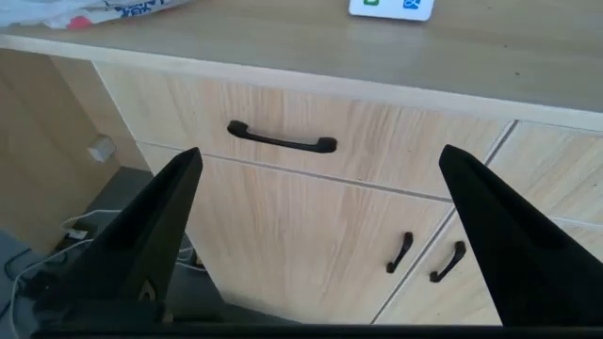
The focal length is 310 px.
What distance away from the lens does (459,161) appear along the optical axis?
0.110 metres

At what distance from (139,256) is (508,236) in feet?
0.311

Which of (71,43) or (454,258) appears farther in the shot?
(454,258)

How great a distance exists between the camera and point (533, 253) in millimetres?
75

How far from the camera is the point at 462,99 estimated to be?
20.8 centimetres

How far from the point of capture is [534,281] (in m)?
0.073

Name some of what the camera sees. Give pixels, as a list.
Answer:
- scanner (393,8)

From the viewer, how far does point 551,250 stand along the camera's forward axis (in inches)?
2.97

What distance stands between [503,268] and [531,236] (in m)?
0.011

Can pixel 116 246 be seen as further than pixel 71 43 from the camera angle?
No

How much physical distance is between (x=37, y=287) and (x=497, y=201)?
1.429m

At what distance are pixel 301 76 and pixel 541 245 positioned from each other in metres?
0.174

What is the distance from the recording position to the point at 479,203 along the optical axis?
97 millimetres

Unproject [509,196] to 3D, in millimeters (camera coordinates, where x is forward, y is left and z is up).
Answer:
(91, -62, -8)

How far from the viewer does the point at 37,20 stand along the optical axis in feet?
0.804

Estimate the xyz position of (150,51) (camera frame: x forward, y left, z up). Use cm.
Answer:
(22.7, 11.2, 8.8)

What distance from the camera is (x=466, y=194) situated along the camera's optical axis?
105 mm

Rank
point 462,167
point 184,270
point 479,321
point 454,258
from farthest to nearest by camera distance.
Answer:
point 184,270 → point 479,321 → point 454,258 → point 462,167
